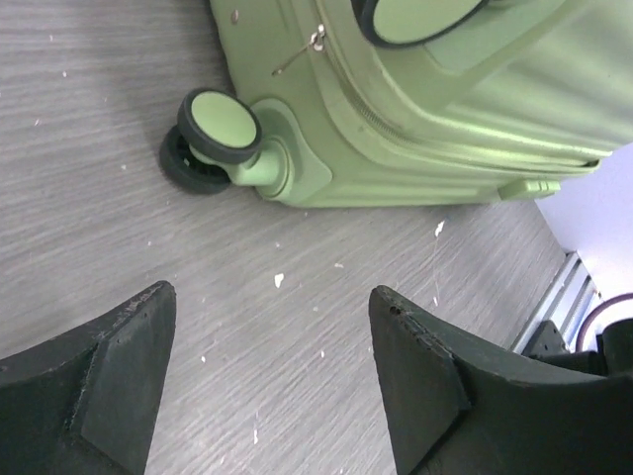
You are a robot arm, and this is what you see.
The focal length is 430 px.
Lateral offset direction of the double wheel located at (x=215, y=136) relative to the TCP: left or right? left
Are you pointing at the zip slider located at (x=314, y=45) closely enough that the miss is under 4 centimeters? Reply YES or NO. YES
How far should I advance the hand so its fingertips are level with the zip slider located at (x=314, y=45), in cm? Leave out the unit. 15.5
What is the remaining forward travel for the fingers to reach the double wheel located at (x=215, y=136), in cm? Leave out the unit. 13.1
